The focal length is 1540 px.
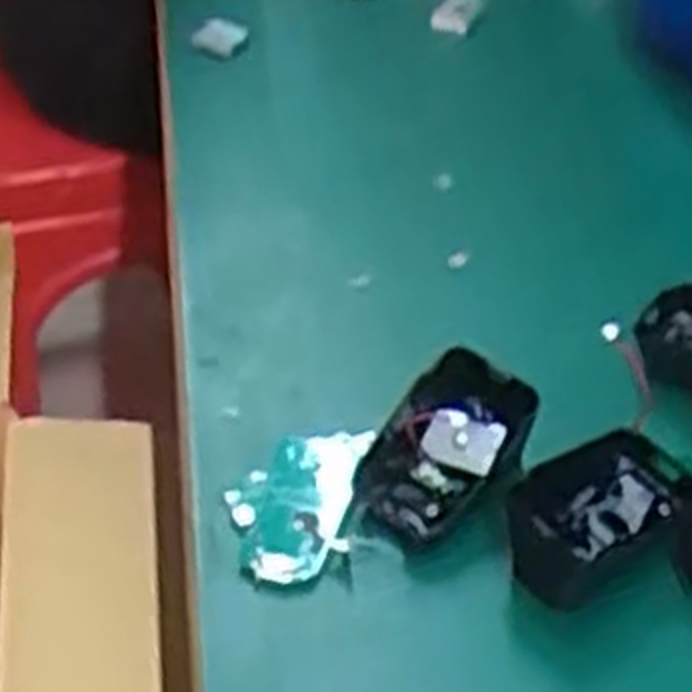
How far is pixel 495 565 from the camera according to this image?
1.783 ft

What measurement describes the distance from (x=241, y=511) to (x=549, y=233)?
21.6 centimetres

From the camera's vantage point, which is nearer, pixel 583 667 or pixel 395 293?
pixel 583 667

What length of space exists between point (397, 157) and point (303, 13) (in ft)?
0.405

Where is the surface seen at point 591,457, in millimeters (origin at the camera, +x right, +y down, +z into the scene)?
(89, 40, 556)

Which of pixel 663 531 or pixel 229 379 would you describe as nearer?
pixel 663 531

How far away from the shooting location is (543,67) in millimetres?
772

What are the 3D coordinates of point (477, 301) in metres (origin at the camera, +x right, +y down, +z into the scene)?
(0.056, -0.019, 0.658)

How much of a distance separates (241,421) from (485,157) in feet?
0.646

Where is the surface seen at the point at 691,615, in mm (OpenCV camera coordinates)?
(122, 95, 534)

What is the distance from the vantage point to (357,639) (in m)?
0.531

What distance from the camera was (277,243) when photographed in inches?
25.97

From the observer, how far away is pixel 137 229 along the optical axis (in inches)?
45.13

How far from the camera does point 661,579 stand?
1.771 ft

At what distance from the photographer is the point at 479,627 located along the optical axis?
1.737 ft

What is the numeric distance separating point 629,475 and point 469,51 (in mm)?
294

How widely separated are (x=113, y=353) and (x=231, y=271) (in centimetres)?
94.1

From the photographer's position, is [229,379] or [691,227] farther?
[691,227]

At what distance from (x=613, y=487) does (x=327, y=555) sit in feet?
0.352

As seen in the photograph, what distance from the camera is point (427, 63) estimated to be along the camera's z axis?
75.7cm

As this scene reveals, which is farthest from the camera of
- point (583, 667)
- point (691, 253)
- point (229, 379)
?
point (691, 253)

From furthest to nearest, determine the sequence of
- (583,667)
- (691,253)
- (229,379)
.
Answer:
(691,253) → (229,379) → (583,667)

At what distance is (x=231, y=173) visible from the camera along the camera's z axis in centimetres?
69.2
